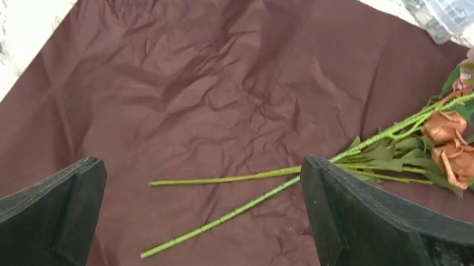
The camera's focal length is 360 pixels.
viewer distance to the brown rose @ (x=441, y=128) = 370 mm
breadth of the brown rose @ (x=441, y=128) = 40 mm
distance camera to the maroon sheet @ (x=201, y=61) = 433 mm
